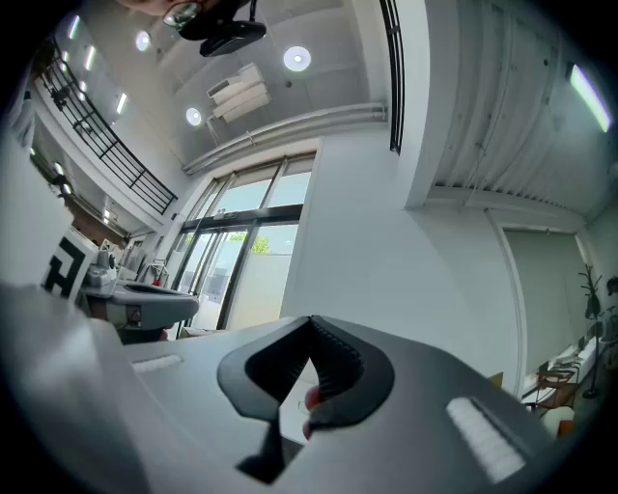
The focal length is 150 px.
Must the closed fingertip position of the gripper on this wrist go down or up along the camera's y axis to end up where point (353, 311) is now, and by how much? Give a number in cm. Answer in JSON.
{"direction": "down", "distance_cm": 47.6}

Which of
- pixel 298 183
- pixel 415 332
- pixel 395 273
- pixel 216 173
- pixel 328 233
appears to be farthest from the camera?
pixel 216 173

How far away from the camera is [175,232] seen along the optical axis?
3.241 meters

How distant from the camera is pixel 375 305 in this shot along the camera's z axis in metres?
1.057

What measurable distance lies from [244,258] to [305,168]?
238.1 centimetres

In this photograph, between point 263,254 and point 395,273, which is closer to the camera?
point 395,273

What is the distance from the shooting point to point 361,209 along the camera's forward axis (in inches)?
60.92

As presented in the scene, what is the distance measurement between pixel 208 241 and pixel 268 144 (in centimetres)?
290.1

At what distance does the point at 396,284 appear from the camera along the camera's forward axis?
108.2 centimetres

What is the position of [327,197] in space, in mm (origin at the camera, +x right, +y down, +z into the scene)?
(211, -600, 1792)

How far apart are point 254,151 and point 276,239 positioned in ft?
9.832

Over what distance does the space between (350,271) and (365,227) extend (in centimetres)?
49.6

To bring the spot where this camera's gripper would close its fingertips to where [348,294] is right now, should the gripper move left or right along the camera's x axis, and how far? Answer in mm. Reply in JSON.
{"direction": "right", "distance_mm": 314}

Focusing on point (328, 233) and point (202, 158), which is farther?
point (202, 158)

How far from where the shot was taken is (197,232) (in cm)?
293.6

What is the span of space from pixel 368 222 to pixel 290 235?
3.680ft

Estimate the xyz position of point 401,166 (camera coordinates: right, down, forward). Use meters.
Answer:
(0.942, -0.821, 1.286)

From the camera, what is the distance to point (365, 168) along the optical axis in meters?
1.895

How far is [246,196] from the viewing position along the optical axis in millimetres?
3224

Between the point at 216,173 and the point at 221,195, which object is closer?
the point at 221,195

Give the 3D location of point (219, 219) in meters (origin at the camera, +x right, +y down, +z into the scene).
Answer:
(-1.918, -0.532, 2.769)

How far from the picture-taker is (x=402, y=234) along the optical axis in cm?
127.1

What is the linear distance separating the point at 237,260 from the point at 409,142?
253.5cm

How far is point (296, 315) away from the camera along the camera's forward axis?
1.193 m

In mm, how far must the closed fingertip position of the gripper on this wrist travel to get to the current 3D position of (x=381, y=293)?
1187

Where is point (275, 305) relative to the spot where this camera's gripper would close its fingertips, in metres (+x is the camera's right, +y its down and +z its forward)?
(-0.410, 0.663, 1.526)

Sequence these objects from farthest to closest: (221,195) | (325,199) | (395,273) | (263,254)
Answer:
(221,195)
(263,254)
(325,199)
(395,273)
